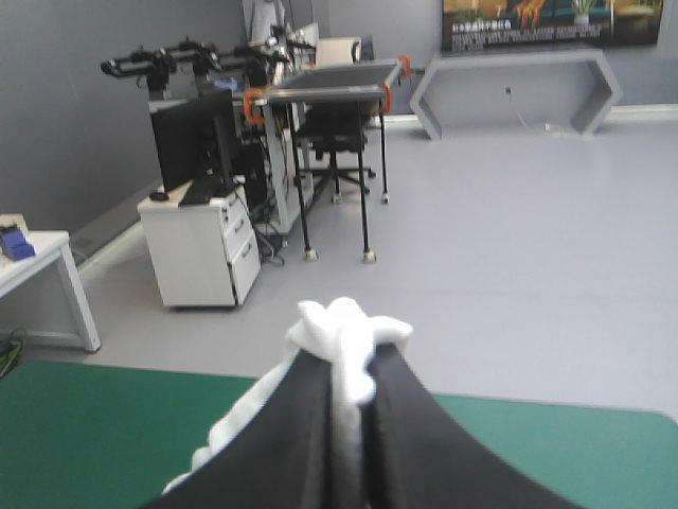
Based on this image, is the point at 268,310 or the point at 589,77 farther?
the point at 589,77

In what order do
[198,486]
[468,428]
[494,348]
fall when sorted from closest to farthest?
[198,486], [468,428], [494,348]

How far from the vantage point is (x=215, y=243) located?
216.9cm

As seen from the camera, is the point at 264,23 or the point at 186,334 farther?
the point at 264,23

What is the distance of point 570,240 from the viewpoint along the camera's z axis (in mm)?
2681

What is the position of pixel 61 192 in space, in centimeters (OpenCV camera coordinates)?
(-138.2, -18.8, 264.5)

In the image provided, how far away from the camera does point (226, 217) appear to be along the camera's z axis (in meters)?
2.159

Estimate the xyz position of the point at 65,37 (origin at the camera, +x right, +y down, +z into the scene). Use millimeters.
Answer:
(-1315, -928, 2549)

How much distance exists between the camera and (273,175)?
8.516ft

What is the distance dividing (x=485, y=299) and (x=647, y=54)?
2658 mm

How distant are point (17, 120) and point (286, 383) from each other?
2704 mm

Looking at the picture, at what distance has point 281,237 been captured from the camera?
9.427 feet

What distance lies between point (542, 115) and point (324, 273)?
7.903ft

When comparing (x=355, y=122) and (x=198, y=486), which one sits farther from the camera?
(x=355, y=122)

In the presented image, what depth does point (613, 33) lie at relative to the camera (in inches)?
145.22

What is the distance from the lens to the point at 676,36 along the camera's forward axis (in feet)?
12.025

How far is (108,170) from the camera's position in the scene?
2.950 metres

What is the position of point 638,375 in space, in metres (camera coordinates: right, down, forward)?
(1.009, 0.490, 1.774)

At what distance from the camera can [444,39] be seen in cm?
392.0

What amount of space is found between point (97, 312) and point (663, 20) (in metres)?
4.005

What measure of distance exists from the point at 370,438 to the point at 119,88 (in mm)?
3209

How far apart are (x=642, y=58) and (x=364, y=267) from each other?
2.732 metres

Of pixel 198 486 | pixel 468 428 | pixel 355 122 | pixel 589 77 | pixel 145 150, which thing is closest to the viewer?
pixel 198 486
